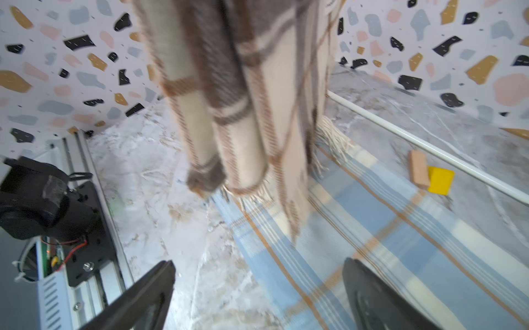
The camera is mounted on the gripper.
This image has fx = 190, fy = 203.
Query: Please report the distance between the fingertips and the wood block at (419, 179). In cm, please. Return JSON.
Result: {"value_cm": 37.2}
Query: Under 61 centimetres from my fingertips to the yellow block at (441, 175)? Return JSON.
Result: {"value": true}
